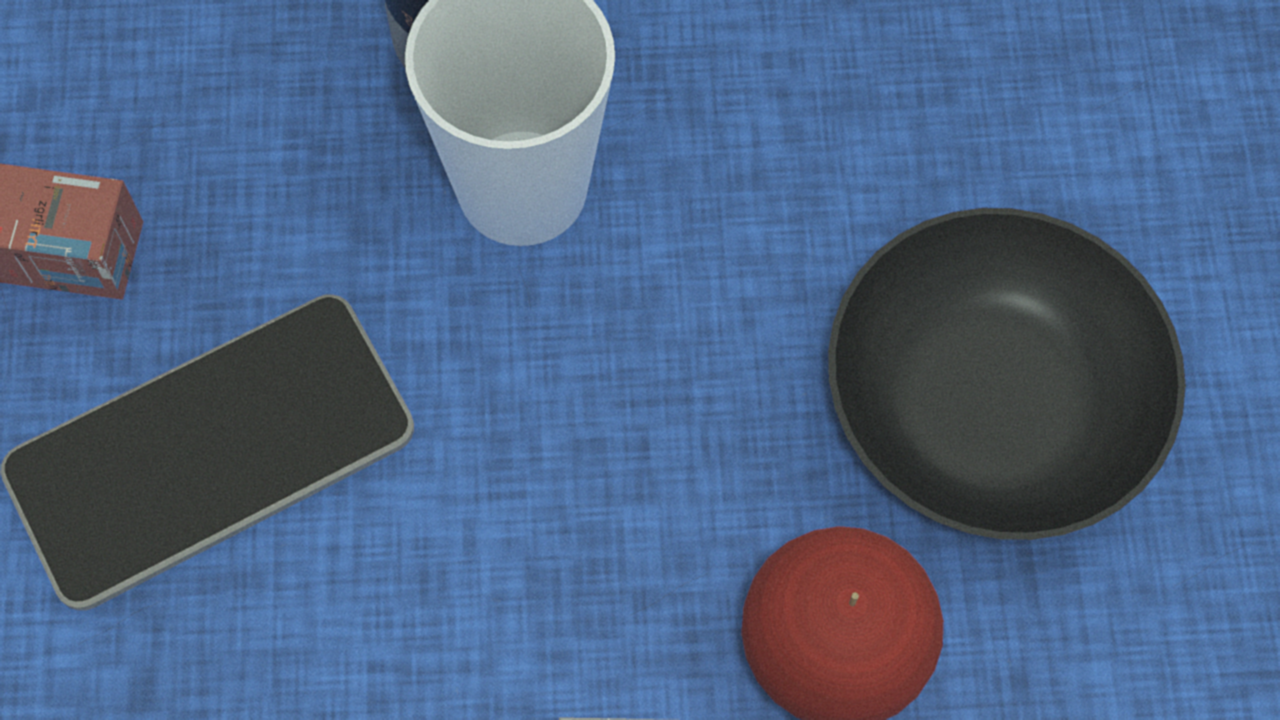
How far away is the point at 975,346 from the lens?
0.867 m

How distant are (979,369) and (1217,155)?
156 millimetres

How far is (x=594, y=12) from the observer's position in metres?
0.799

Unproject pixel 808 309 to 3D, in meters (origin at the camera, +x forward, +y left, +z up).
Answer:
(0.877, -0.073, 0.022)

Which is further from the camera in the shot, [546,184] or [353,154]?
[353,154]

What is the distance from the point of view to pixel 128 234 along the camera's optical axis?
0.868 m

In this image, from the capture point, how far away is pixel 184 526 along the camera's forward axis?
82.8 centimetres

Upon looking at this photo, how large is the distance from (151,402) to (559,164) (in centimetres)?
20.3

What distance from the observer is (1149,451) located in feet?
2.709

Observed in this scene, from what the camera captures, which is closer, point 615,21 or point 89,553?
point 89,553

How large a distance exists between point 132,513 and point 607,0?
1.045 ft

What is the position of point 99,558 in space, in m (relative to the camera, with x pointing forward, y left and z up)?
(0.823, 0.221, -0.081)

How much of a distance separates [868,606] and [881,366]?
0.138 metres

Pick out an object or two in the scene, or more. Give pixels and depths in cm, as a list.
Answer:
- phone (205,451): 84.0 cm
- bowl (1006,373): 86.2 cm

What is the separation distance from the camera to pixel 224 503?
2.730 ft

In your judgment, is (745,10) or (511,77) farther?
(745,10)

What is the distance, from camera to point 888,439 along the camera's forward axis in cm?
84.2

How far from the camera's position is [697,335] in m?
0.872
